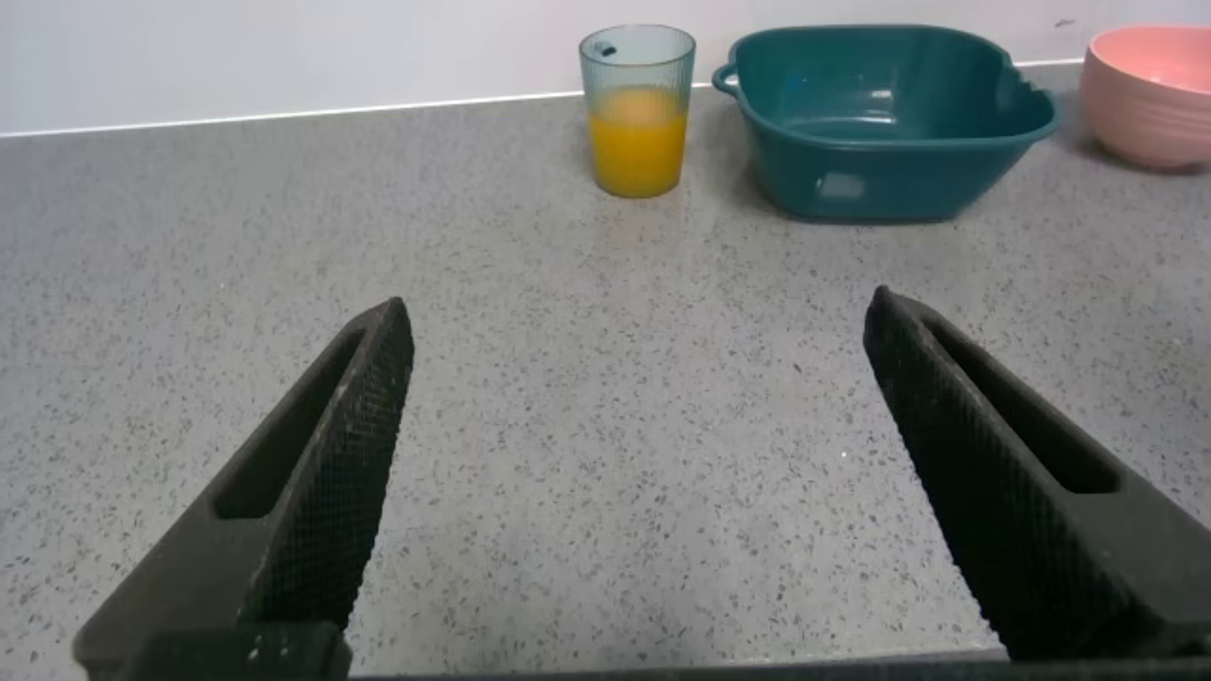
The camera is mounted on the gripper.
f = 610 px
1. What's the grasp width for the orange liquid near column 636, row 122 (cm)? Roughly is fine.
roughly 7 cm
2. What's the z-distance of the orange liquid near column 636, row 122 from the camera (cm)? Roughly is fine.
roughly 44 cm
